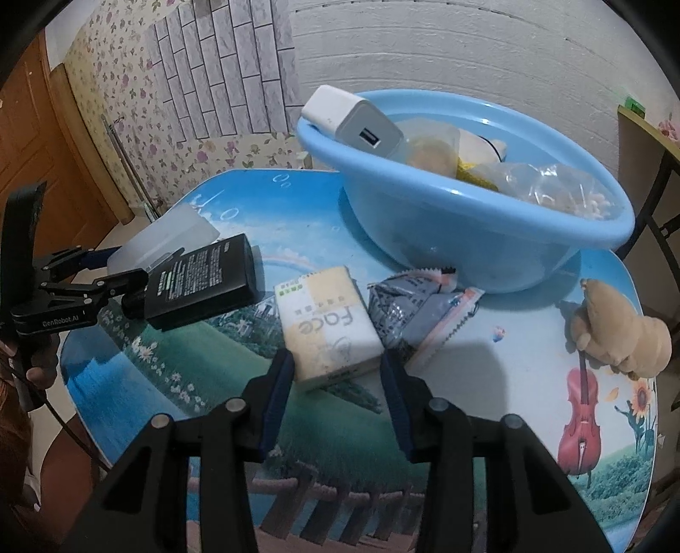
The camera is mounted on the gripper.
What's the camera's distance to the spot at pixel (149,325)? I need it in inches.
6.7 in, roughly.

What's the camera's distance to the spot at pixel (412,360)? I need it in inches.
5.0 in, roughly.

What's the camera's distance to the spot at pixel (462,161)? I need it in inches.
6.5 in, roughly.

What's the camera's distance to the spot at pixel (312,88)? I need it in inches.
22.3 in, roughly.

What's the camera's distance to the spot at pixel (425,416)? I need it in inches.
2.9 in, roughly.

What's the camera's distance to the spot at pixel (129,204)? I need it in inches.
53.9 in, roughly.

